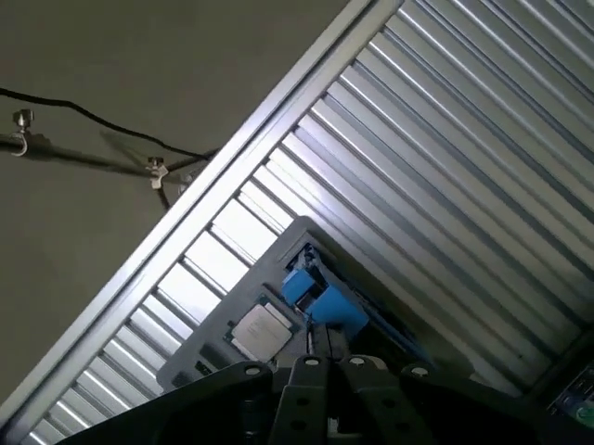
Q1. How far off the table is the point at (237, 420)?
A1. 237 mm

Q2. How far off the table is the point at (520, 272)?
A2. 0 mm

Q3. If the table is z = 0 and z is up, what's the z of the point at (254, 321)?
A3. 22 mm

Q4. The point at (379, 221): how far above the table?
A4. 0 mm

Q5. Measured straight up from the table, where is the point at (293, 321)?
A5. 17 mm

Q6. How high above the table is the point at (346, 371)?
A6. 231 mm

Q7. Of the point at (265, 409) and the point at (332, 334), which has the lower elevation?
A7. the point at (332, 334)

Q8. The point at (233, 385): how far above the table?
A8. 239 mm

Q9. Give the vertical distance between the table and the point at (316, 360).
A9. 223 mm

